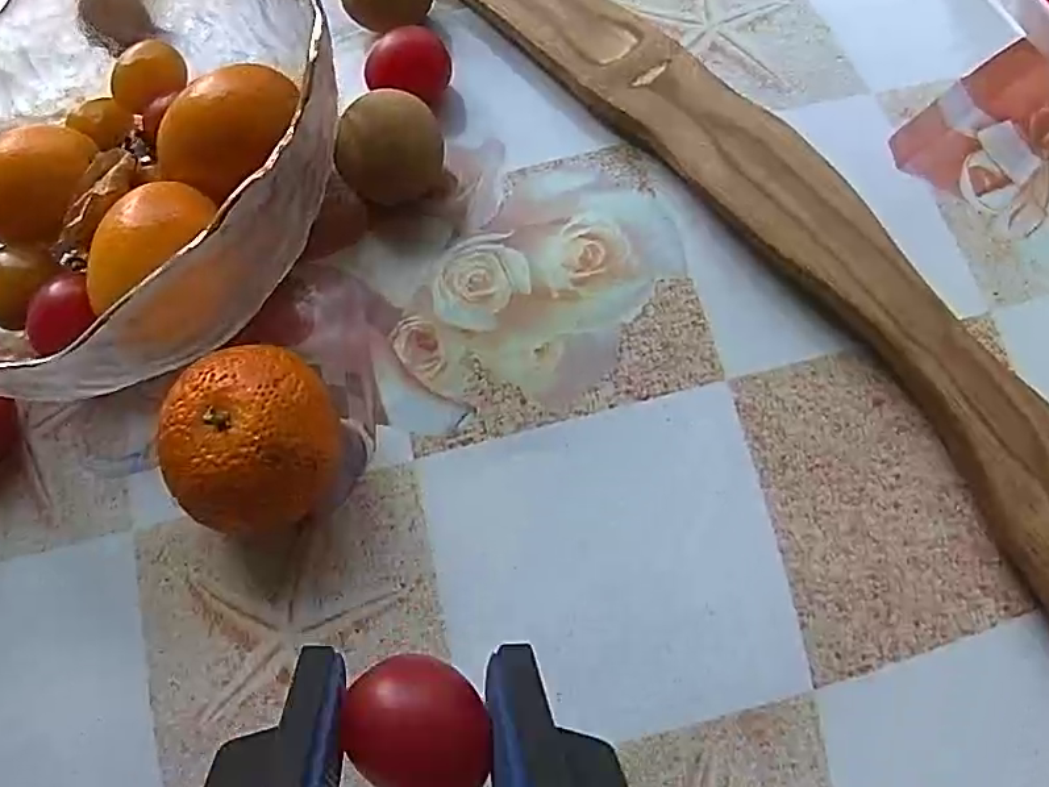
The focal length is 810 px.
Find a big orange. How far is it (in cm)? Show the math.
Location: (250, 434)
Edge pixels: (249, 345), (249, 532)
Apparent size = 532 - 345 = 187 px
Physical size ~ 3.5 cm
Depth = focal length * physical size / apparent size = 810 * 3.5 / 187 = 15.2 cm
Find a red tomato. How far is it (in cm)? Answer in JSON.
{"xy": [412, 713], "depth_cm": 10.5}
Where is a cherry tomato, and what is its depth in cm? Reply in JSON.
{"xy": [412, 61], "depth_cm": 17.7}
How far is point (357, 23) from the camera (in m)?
0.197
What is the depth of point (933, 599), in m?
0.132
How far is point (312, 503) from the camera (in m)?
0.154
